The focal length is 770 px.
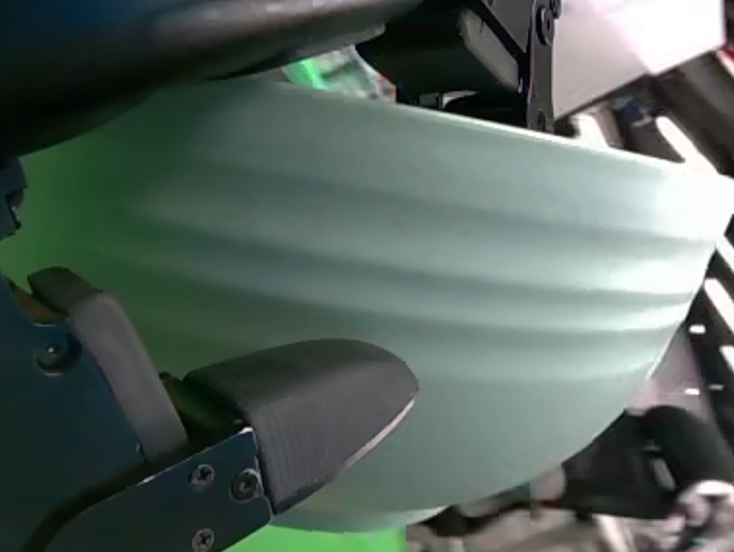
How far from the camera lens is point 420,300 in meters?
0.120

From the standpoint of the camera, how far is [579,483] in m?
2.093

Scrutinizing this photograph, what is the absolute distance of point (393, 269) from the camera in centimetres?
11.7

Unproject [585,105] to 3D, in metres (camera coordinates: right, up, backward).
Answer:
(0.389, 0.302, -1.306)

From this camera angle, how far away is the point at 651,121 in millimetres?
5754

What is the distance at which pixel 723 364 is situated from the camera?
5.613 m

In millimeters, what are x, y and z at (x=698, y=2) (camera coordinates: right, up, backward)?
(999, 823, -2143)

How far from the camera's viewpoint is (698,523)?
2427mm

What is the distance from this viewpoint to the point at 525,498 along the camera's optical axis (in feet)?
6.153

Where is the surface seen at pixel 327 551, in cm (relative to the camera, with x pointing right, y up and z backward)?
(-3.1, -22.6, -65.6)

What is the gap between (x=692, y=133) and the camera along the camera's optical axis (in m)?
5.853

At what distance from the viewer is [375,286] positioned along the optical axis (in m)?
0.118
